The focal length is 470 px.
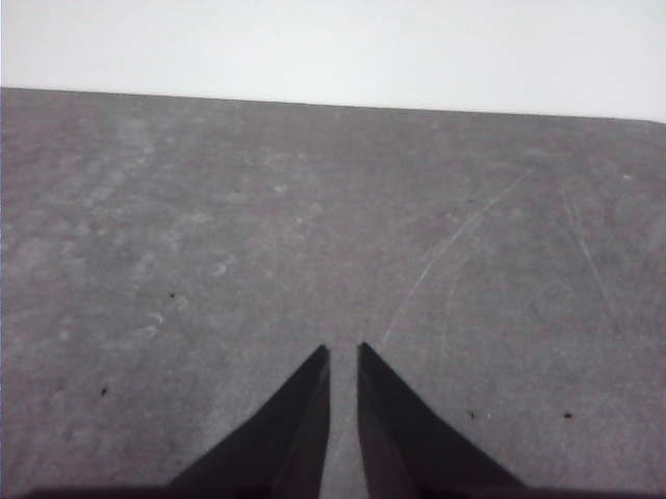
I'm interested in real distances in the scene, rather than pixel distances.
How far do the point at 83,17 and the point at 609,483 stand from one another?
739 mm

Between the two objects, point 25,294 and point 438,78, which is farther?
point 438,78

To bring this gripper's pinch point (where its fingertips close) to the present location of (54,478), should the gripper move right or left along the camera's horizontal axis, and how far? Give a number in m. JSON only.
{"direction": "left", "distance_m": 0.129}

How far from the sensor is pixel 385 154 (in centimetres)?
54.4

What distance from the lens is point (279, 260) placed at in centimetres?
35.7

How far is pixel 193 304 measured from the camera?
311 mm

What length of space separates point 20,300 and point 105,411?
0.12 m

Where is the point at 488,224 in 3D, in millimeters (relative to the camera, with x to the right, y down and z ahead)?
(132, -22, 421)

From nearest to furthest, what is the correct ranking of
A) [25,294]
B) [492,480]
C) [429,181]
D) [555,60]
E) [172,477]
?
[492,480]
[172,477]
[25,294]
[429,181]
[555,60]

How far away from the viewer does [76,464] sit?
216 millimetres

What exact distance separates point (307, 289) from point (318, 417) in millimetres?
233

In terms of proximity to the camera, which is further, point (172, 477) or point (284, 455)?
point (172, 477)

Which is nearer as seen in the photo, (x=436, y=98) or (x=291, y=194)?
(x=291, y=194)

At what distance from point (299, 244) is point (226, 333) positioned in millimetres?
109

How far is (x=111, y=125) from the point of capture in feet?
1.87

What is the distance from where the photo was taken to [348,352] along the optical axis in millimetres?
282

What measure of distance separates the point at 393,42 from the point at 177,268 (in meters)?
0.45

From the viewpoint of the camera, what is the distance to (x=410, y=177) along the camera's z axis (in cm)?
49.5

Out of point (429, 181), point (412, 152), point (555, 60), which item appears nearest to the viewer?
point (429, 181)

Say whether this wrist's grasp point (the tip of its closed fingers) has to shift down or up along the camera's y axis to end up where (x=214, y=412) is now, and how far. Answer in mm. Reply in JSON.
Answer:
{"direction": "down", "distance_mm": 55}

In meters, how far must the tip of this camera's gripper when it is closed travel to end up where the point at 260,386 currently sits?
0.15

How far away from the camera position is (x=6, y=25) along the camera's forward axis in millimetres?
623

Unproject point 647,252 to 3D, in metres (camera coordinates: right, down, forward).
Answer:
(0.259, 0.003, 0.398)

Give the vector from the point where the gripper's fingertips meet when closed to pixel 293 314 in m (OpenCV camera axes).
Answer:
(-0.032, 0.014, 0.185)

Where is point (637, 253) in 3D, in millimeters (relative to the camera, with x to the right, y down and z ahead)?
(248, 4, 395)

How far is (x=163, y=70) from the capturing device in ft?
2.14

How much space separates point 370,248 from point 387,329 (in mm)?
92
